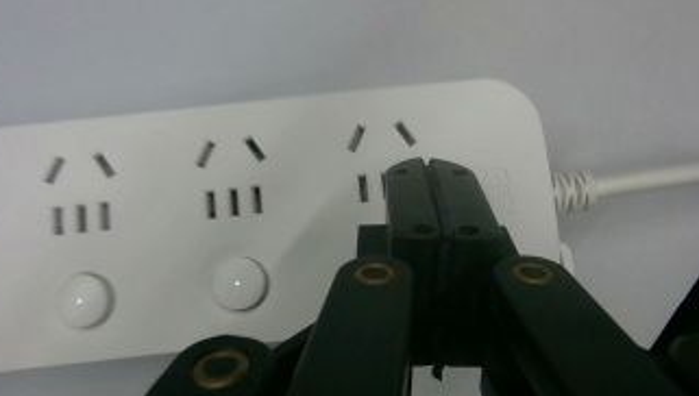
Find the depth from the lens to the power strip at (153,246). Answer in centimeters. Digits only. 13.5
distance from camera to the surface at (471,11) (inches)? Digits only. 6.7
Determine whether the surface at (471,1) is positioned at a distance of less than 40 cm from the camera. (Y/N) Y.
